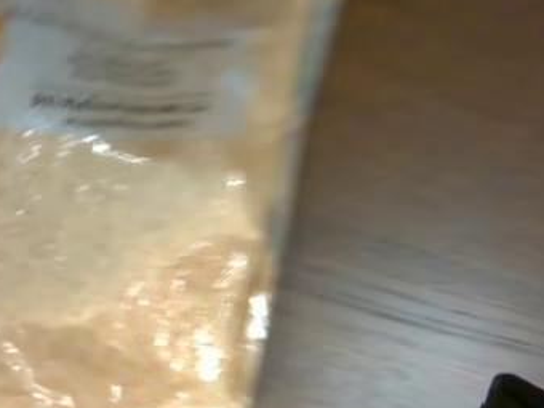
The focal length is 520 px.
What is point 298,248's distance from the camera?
0.208 metres

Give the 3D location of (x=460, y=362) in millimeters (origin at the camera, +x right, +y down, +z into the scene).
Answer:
(87, 74, 247)

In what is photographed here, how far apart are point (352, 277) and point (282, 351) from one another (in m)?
0.046

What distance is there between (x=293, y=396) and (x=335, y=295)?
5.7 cm

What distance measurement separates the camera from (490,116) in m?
0.198

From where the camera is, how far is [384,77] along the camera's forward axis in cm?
18.5

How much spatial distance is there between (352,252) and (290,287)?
0.095 ft

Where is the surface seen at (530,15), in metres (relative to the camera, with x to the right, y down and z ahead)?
(0.086, -0.063, 0.185)

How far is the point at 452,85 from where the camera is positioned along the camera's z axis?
0.626ft

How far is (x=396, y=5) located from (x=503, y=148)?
70 millimetres

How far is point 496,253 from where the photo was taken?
224 mm

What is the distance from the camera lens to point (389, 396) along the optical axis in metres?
0.249

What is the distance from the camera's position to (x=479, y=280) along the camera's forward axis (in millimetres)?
229

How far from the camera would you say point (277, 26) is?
16.7cm

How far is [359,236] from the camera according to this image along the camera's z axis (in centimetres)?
21.0

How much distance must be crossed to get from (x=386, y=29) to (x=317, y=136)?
0.137ft

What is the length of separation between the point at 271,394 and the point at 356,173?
11.1 cm

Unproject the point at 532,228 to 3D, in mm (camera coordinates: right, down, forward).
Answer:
(105, 10, 222)

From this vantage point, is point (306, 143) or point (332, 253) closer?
point (306, 143)
